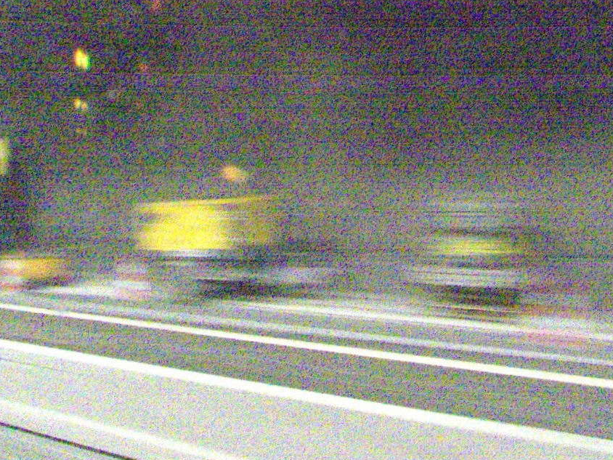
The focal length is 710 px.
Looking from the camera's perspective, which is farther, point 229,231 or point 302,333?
point 229,231

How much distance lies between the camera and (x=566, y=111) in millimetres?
9939

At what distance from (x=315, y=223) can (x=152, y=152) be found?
189 inches

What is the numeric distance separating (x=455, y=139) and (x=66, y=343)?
20.6ft

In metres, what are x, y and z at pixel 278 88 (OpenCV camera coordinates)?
(-0.48, -2.51, 13.28)

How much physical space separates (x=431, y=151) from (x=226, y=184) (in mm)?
4852

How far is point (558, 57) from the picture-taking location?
32.0ft

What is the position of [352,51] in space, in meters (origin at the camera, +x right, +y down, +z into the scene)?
(0.78, -2.88, 11.88)

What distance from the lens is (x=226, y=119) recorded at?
14447 mm

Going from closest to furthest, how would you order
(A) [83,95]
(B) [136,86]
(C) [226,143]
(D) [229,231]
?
(D) [229,231], (C) [226,143], (B) [136,86], (A) [83,95]

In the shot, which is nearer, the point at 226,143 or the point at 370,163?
the point at 370,163

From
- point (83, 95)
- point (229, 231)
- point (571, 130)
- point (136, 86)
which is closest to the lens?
point (571, 130)

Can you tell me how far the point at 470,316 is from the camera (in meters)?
9.44

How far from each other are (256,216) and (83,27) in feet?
21.4

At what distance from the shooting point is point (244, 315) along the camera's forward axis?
1050 centimetres

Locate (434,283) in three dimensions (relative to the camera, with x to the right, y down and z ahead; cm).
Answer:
(177, 71, 969)

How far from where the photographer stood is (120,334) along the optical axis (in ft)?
29.5

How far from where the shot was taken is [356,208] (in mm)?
12690

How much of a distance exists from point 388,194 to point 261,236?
7.42 feet

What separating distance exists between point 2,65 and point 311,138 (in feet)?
29.0

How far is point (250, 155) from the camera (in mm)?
14282

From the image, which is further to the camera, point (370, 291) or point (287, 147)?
point (287, 147)

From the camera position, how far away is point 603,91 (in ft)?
31.2
